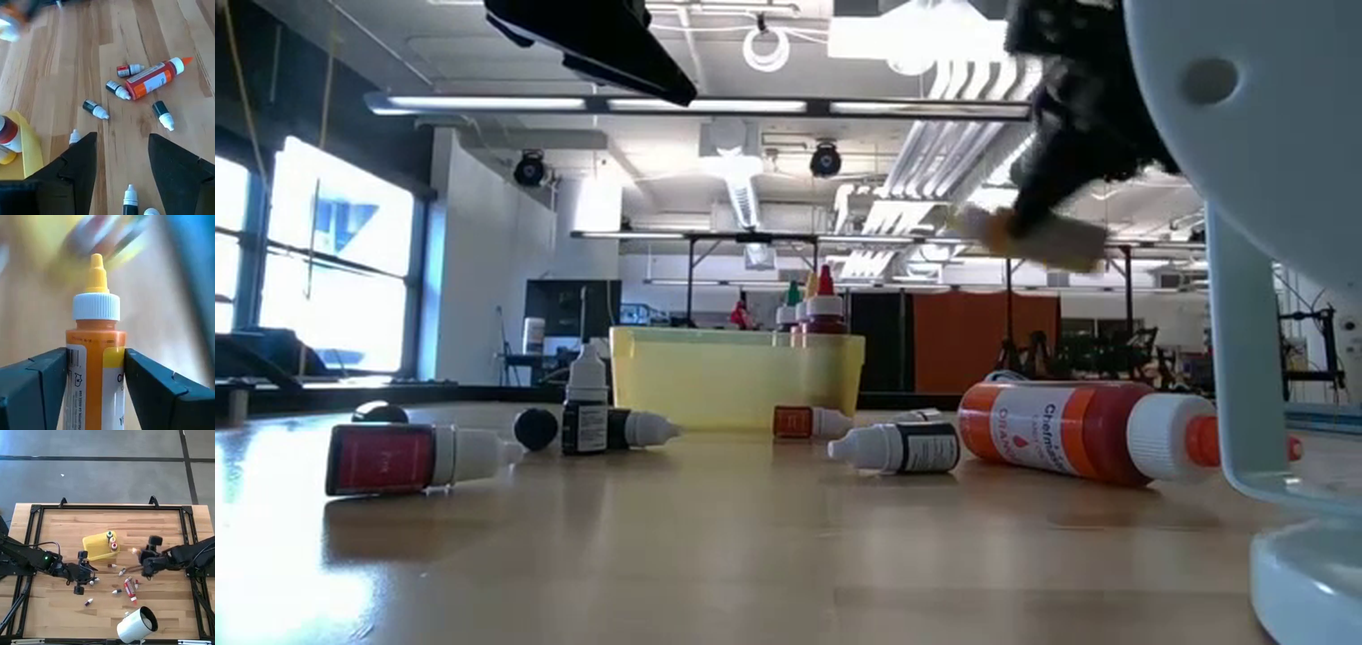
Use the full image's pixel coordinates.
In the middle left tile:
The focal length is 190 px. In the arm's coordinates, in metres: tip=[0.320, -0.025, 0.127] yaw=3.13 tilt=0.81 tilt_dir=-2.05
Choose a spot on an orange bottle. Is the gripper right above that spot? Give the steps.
Orange bottle: at (95, 344)
Spot straight below the gripper: (98, 355)
Error right in the picture ≈ -0.011 m
Error up in the picture ≈ 0.002 m
Picture right, in the arm's axes = (cos(yaw), sin(yaw)) = (cos(3.13), sin(3.13)) = (-1.000, 0.012)
Picture up, in the arm's axes = (-sin(yaw), cos(yaw)) = (-0.012, -1.000)
Move = error right · picture right + error up · picture up = -0.011 · (-1.000, 0.012) + 0.002 · (-0.012, -1.000) = (0.011, -0.002) m
Goal = tip + move = (0.320, -0.025) + (0.011, -0.002) = (0.331, -0.027) m
Length of the move = √(0.011² + (-0.002)²) = 0.011 m
Lined up (within 0.02 m)? 0.011 < 0.02, so yes
